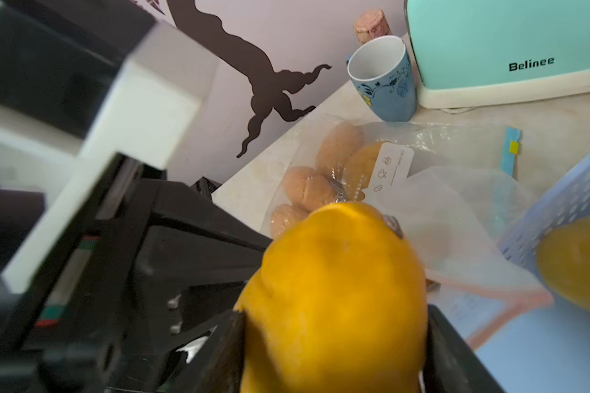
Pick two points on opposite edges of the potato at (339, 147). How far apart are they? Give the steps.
Actual size ≈ 7.3 cm
Edge pixels: (323, 173), (354, 125)
Size in pixels = √((354 − 323)² + (173 − 125)²) = 57 px
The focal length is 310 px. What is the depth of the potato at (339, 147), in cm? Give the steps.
Depth = focal length × actual size / size in pixels = 310 × 7.3 / 57 = 39.7 cm
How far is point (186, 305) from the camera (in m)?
0.147
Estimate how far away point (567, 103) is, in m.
0.361
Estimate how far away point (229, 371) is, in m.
0.071
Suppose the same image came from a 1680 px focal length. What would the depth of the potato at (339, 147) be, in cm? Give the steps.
Depth = focal length × actual size / size in pixels = 1680 × 7.3 / 57 = 215.2 cm
